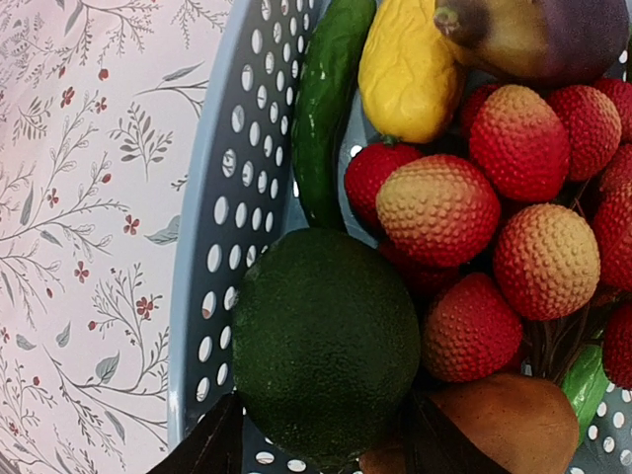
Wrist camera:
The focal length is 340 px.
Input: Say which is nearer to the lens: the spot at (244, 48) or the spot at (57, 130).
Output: the spot at (244, 48)
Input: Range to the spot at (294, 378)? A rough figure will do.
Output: 8 cm
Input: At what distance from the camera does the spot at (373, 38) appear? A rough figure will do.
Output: 12 cm
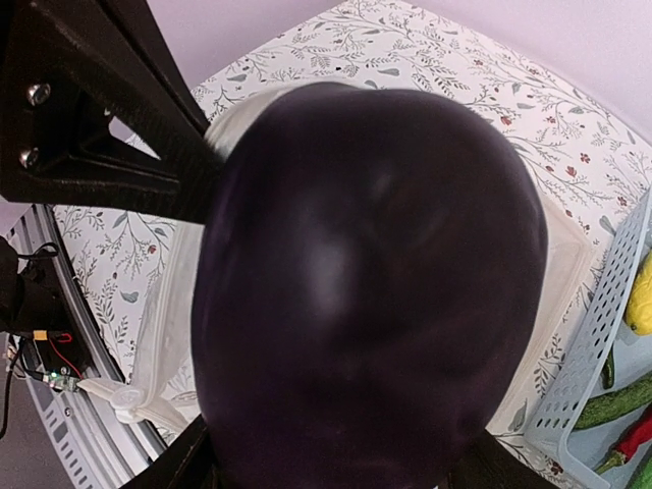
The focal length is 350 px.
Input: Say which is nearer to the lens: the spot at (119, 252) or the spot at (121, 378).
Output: the spot at (121, 378)
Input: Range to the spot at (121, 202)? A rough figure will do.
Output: 9 cm
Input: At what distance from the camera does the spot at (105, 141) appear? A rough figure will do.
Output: 10 cm
